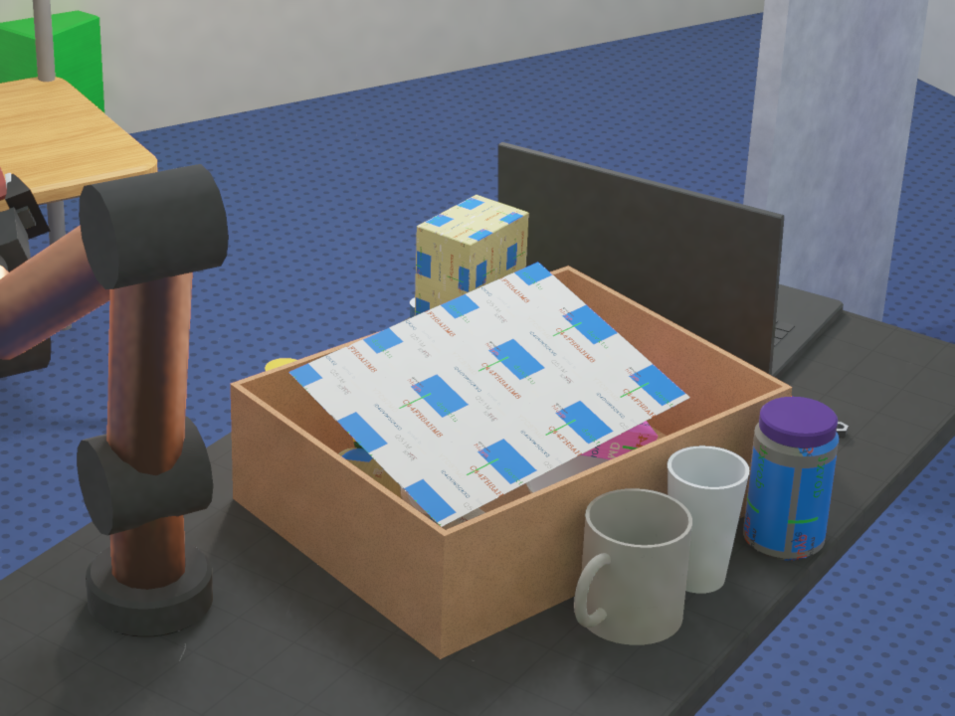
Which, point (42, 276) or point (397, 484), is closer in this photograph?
point (42, 276)

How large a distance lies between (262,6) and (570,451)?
9.233 feet

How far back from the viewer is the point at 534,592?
69.08 inches

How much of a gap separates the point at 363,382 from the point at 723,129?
2834 millimetres

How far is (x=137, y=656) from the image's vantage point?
5.568 ft

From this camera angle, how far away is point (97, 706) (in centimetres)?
164.0

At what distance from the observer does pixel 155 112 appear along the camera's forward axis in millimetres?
4431

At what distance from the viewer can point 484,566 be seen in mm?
1698

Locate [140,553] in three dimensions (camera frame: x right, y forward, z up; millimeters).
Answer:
(-273, 1702, -158)

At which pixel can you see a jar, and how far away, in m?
(791, 477), 1.804 m

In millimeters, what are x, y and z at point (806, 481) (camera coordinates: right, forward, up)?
(282, 1806, -106)

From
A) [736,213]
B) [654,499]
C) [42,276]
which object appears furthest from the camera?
[736,213]

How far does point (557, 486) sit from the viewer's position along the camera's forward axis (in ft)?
5.643

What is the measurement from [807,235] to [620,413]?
4.756 feet

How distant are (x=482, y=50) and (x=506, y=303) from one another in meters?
2.945

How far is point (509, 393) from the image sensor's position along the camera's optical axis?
1.863 metres

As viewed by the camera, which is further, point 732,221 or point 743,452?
point 732,221

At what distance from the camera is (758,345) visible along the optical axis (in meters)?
2.092

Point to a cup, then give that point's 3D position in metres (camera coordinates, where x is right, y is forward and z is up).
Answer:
(709, 508), at (0.194, 1.751, -0.126)
